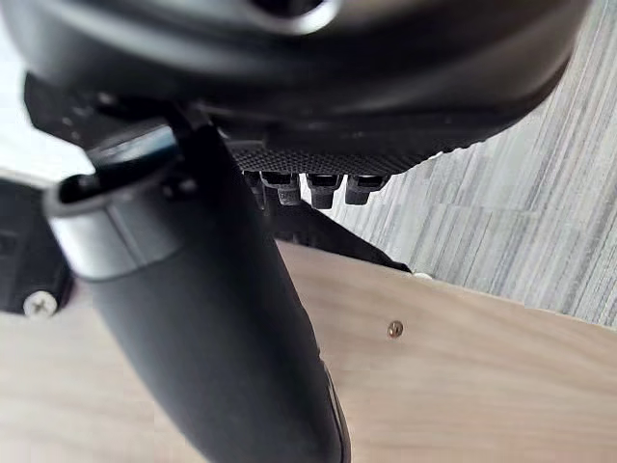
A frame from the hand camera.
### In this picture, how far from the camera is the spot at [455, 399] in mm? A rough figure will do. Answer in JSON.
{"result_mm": 112}

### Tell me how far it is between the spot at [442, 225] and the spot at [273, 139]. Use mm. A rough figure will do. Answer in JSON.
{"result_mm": 999}

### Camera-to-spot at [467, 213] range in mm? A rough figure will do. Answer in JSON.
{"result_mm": 883}

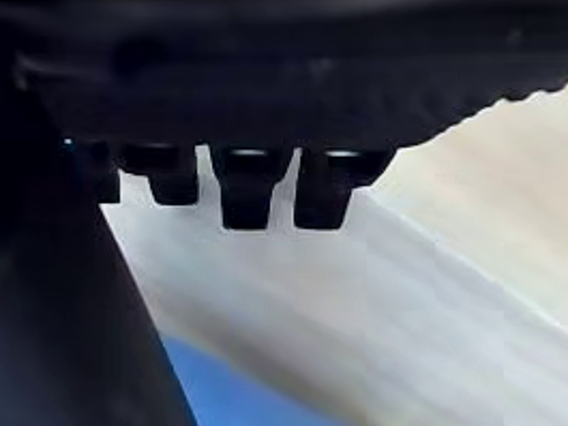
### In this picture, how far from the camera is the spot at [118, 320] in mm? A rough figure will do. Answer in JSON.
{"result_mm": 61}

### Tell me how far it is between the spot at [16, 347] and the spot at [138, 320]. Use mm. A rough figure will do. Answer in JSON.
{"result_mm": 15}

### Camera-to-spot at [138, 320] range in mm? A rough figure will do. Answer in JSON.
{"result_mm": 65}

